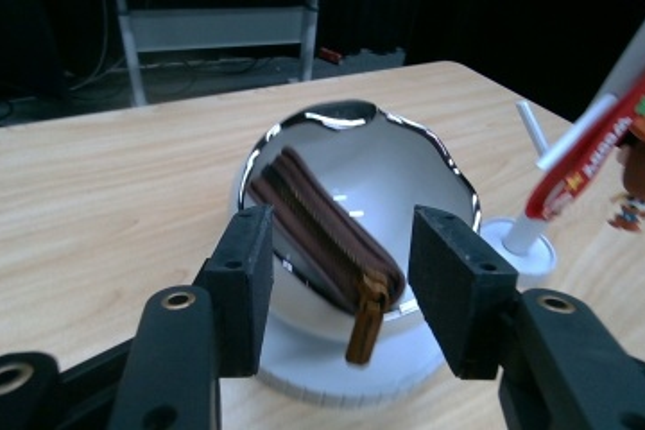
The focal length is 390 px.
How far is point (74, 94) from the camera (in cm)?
168.6
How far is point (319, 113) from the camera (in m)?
0.201
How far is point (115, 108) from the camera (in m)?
1.641
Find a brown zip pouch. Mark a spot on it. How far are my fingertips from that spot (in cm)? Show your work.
Where the fingertips would meet: pixel (337, 241), depth ≈ 11.4 cm
Brown zip pouch: pixel (361, 276), depth ≈ 13.9 cm
Ahead = object depth − fingertip depth = 13.9 − 11.4 = 2.5 cm
Right of the fingertips ≈ 1.0 cm
Down from the fingertips ≈ 1.5 cm
Distance = √(ahead² + right² + down²) = √(2.5² + 1.0² + 1.5²) = 3.1 cm
